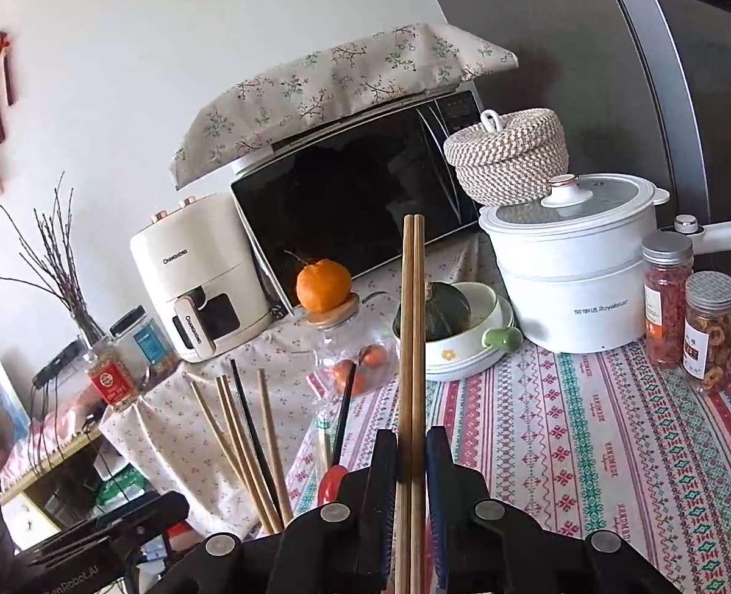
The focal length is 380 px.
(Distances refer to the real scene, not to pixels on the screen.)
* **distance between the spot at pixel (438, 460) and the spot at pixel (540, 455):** 28.8 cm.
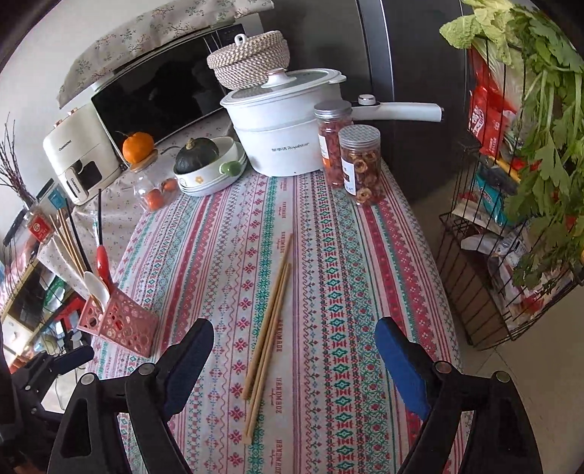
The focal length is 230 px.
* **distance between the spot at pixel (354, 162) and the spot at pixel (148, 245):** 42.3 cm.
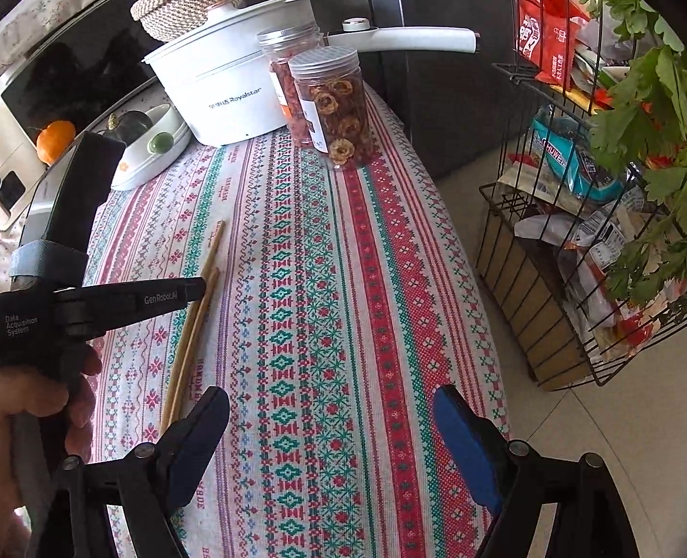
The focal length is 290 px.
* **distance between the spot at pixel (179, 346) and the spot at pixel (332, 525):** 16.7 cm.
